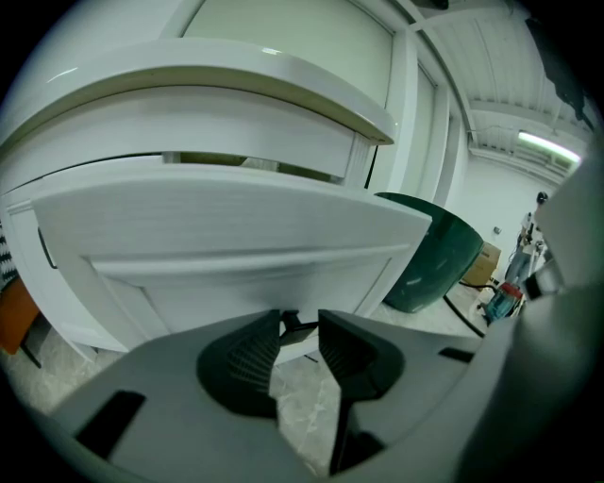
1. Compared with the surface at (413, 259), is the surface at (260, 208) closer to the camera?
yes
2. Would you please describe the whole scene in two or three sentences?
A gripper with two dark fingers is in front of white furniture with a panelled front, seen through a wide fisheye lens. To the right stands a dark green, rounded container, with a cardboard box behind it. Further back there is a bright room with white walls, a lit ceiling light and what looks like a person near some equipment.
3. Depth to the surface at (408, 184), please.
132.3 centimeters.
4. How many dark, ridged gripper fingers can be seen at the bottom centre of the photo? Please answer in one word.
Two
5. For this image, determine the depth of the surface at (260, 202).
Somewhere near 6.8 centimeters.
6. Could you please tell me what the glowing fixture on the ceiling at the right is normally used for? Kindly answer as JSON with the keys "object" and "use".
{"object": "ceiling light", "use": "lighting up the room"}
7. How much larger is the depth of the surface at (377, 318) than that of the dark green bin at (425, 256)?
The gap is 21.8 centimeters.
